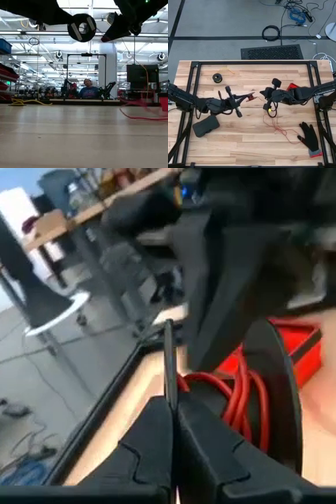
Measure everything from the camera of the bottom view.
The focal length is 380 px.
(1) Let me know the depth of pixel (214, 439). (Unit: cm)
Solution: Roughly 7 centimetres.
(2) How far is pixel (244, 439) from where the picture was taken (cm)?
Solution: It's roughly 7 centimetres from the lens.
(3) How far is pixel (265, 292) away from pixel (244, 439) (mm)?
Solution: Around 137 millimetres, point to point.
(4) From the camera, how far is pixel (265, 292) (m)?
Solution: Approximately 0.20 metres.
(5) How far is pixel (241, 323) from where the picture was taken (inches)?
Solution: Its depth is about 8 inches.
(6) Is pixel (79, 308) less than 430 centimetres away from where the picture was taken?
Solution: Yes
